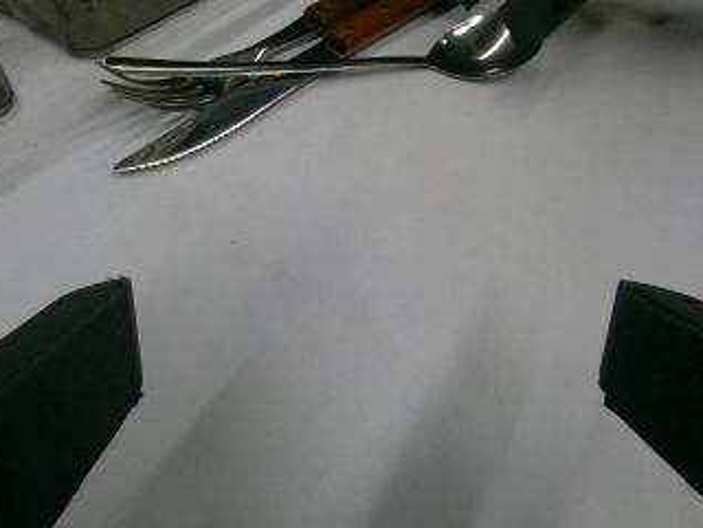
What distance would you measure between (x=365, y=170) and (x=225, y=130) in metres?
0.052

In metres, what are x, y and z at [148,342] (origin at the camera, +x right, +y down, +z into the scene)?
(-0.053, 0.020, 0.122)

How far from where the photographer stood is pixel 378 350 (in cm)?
13.1

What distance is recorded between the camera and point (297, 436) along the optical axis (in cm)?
11.5

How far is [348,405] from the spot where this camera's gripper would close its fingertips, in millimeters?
30

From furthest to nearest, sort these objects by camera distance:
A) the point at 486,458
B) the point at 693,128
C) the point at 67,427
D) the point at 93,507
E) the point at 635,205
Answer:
the point at 693,128, the point at 635,205, the point at 486,458, the point at 93,507, the point at 67,427

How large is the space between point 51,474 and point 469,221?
0.450ft

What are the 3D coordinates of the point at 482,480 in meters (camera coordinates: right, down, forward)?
(0.031, 0.052, 0.116)

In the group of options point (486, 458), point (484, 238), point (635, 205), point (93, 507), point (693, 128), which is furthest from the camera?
point (693, 128)

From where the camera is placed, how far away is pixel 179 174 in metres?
0.156

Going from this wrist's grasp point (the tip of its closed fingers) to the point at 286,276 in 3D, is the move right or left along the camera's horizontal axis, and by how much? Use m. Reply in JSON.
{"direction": "left", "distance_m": 0.023}

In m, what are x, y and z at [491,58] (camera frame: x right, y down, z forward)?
(0.061, -0.090, 0.212)

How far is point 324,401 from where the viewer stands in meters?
0.121

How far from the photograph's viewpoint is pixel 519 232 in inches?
6.52

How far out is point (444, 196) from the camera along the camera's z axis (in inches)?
6.68

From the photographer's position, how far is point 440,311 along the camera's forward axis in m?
0.142

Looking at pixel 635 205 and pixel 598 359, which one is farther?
pixel 635 205

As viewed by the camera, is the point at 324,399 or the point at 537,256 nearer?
the point at 324,399

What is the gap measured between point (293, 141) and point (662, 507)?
15.2 cm

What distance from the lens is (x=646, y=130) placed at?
0.213m

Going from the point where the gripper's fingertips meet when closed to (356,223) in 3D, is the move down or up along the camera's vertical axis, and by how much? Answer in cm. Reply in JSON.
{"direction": "up", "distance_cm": 2.1}

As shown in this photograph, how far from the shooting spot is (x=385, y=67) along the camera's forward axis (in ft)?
0.676

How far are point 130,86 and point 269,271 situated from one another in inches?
3.65

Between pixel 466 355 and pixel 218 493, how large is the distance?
0.241ft

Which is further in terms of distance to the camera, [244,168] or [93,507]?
[244,168]

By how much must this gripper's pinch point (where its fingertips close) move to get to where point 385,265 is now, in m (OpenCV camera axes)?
(0.007, -0.007, 0.034)
